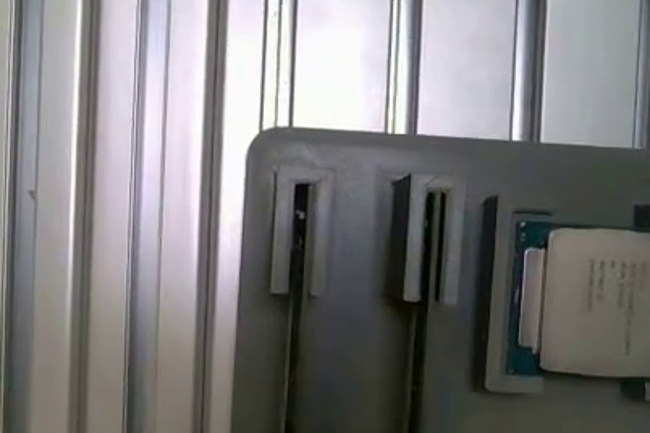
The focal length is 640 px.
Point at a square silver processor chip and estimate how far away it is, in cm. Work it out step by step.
Position in the image: (610, 278)
Endpoints: (602, 375), (614, 230)
Size in pixels = √((614 − 602)² + (375 − 230)²) = 145 px
True size ≈ 4.2 cm
Depth = focal length × true size ÷ size in pixels = 640 × 4.2 ÷ 145 = 18.5 cm
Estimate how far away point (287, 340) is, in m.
0.196
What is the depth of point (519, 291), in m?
0.183
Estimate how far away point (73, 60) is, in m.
0.202
